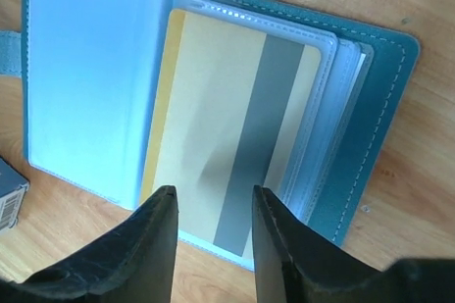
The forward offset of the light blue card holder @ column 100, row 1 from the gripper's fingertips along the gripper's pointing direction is 6.2 centimeters.
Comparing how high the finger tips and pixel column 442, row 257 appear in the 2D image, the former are higher.
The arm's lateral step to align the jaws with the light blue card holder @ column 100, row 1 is 3.7 centimeters left.
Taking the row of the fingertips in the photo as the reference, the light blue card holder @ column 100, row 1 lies above it.
